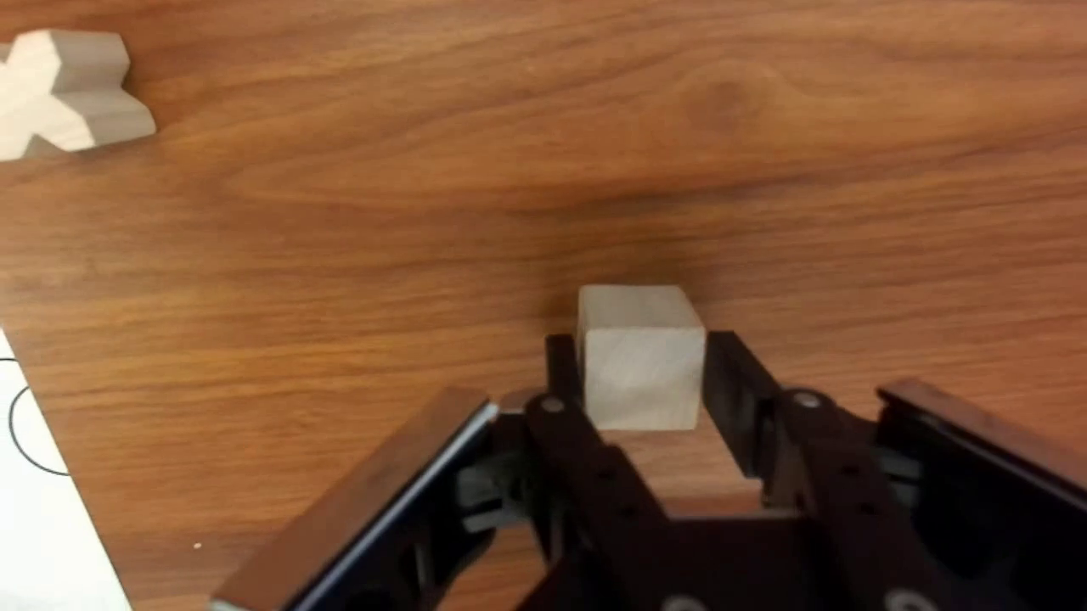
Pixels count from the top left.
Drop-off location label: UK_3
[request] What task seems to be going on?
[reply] A gripper seems to be picking up or placing a small block.
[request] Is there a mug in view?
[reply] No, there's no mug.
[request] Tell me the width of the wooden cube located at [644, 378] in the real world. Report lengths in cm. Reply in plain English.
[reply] Measured across, the wooden cube located at [644, 378] comes to 3.0 cm.
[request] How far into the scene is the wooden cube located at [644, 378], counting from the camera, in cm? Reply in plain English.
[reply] Measured from the camera, the wooden cube located at [644, 378] is 14.8 cm away.
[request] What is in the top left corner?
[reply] It is a pale wooden piece with a notched, star-like or X-like shape.
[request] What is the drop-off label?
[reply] UK_3
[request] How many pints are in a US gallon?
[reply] There are 8 US pints in a US gallon.
